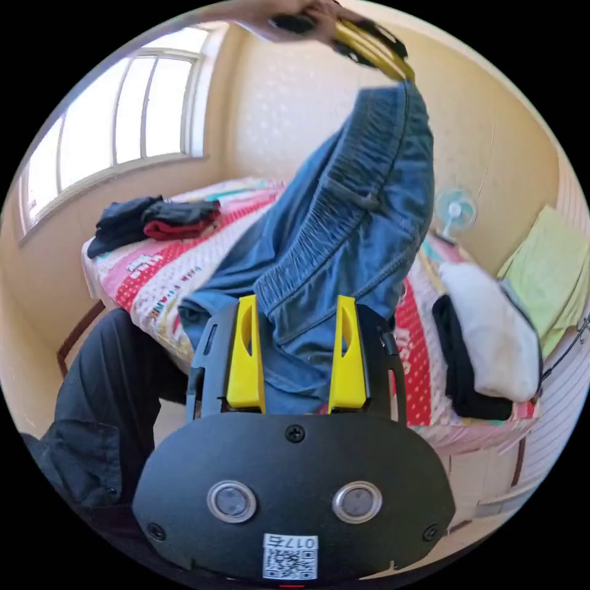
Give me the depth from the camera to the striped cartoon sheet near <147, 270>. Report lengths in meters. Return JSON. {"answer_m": 0.318}
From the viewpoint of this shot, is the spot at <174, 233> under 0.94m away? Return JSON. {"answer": true}
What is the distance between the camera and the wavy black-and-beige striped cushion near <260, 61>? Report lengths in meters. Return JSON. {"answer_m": null}
